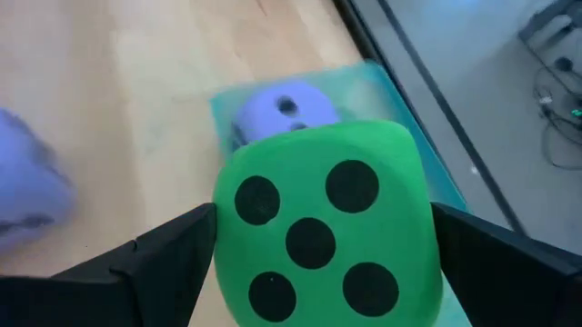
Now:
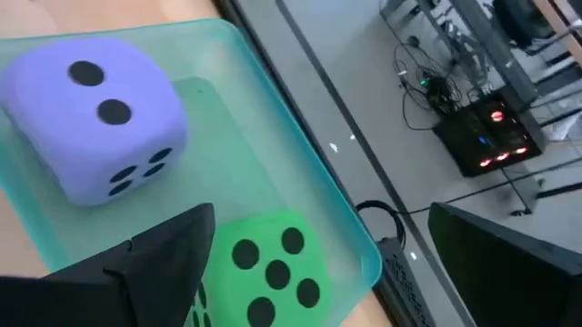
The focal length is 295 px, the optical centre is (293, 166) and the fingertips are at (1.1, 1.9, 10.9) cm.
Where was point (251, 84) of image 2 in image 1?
[390, 111]
